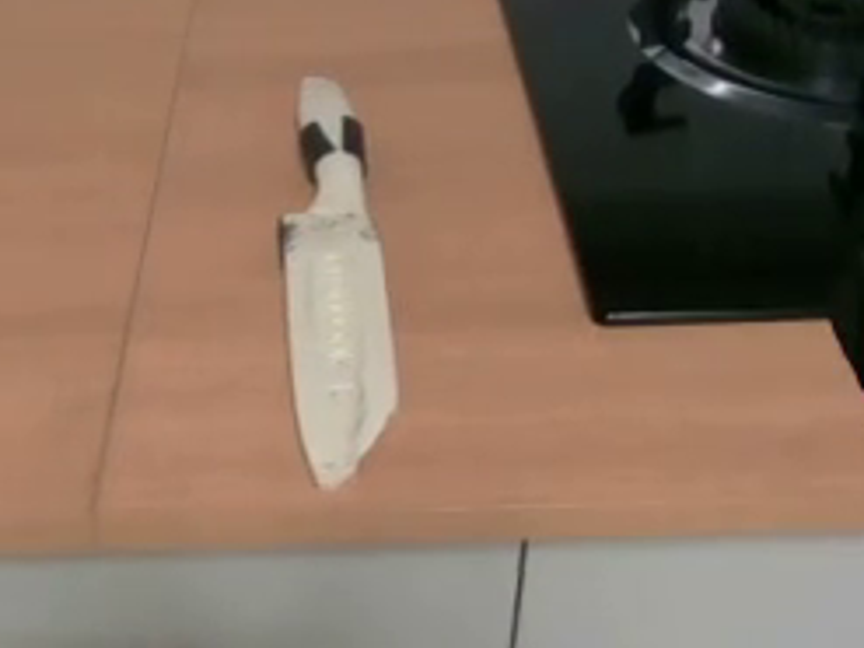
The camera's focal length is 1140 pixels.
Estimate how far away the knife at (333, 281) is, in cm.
47.2
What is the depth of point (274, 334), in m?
0.469
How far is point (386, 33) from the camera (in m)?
0.678
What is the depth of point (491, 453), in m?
0.415
